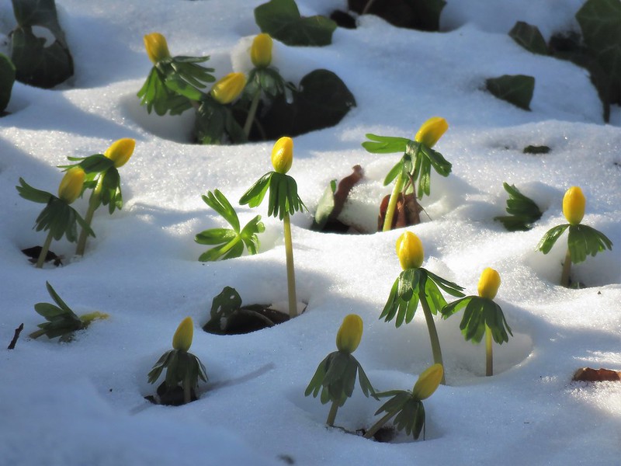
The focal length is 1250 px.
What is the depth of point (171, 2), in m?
0.92
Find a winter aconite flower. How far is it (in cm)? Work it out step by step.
Location: (410, 251)
Edges: (407, 231), (412, 268)
Size in the image = sqrt((412 - 407)**2 + (268 - 231)**2) = 37 px
Physical size ~ 1.7 cm
Depth = focal length * physical size / size in the image = 1250 * 1.7 / 37 = 57.4 cm
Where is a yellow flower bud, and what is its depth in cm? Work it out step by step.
Location: (574, 205)
Edges: (574, 186), (574, 224)
Size in the image = 224 - 186 = 38 px
Physical size ~ 1.9 cm
Depth = focal length * physical size / size in the image = 1250 * 1.9 / 38 = 62.5 cm
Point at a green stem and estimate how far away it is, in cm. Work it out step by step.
Location: (289, 267)
Edges: (286, 213), (293, 318)
Size in the image = sqrt((293 - 286)**2 + (318 - 213)**2) = 105 px
Physical size ~ 5.2 cm
Depth = focal length * physical size / size in the image = 1250 * 5.2 / 105 = 61.9 cm
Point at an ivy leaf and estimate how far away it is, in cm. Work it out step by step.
Location: (512, 89)
Edges: (485, 82), (532, 94)
Size in the image = sqrt((532 - 485)**2 + (94 - 82)**2) = 49 px
Physical size ~ 3.3 cm
Depth = focal length * physical size / size in the image = 1250 * 3.3 / 49 = 84.2 cm
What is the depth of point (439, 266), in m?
0.65
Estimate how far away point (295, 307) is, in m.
0.62
